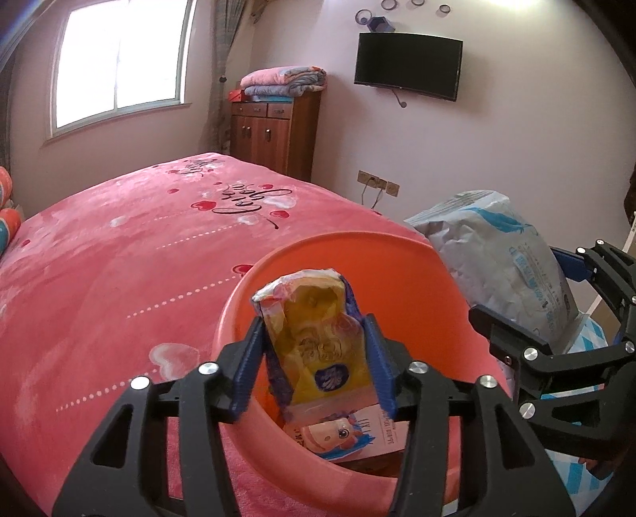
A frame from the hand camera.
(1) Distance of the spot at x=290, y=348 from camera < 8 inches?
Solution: Yes
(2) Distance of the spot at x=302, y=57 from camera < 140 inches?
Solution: Yes
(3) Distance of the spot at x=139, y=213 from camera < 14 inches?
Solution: No
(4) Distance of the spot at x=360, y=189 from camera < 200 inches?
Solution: Yes
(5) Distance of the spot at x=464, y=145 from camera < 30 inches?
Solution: No
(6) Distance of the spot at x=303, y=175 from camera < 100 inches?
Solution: Yes
